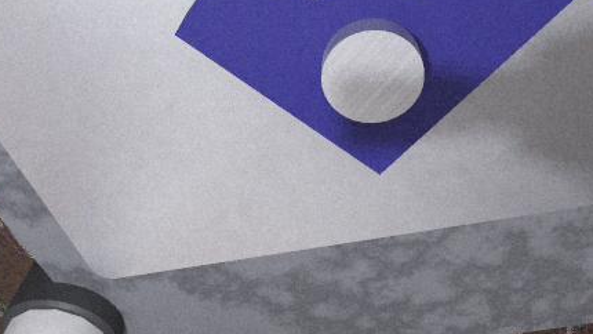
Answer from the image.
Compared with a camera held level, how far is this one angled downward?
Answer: 53 degrees
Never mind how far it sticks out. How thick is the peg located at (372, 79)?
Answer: 0.050 m
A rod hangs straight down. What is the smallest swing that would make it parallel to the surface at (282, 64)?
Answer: 90 degrees
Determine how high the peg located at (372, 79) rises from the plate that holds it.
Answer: 0.014 m
